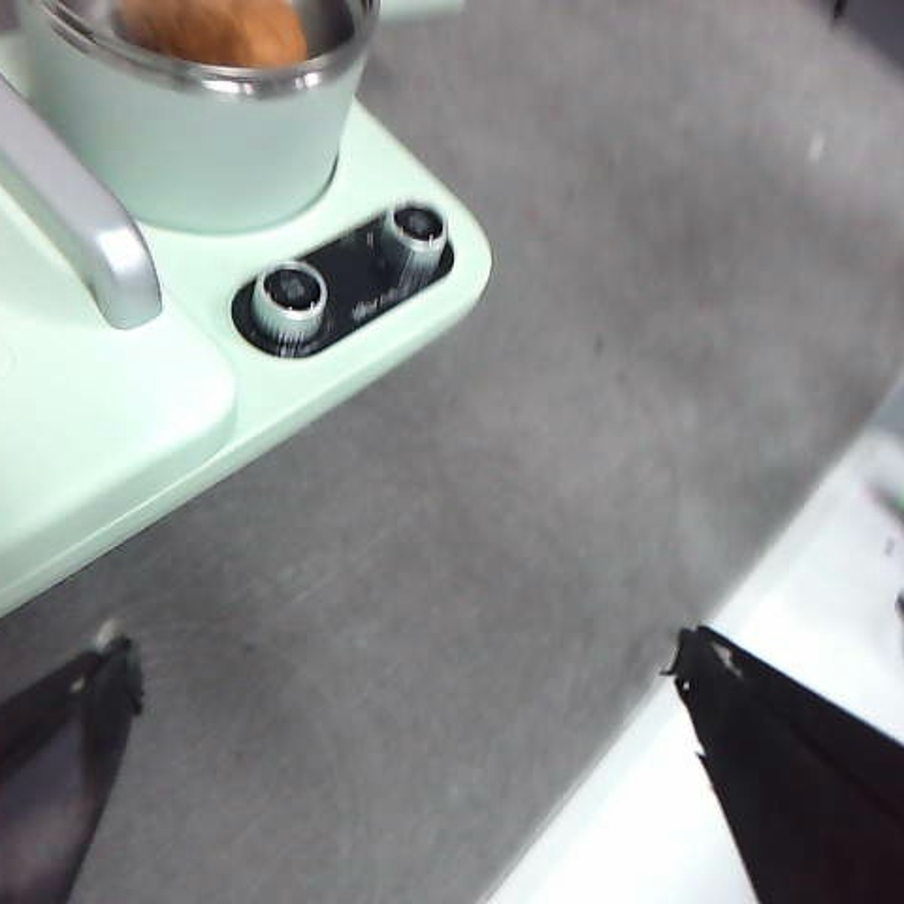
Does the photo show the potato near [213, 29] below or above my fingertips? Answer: above
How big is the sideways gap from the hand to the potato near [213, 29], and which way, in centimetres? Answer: 8.9 centimetres left
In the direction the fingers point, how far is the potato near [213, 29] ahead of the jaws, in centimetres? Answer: about 32.0 centimetres
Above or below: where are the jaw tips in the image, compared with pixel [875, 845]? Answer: above
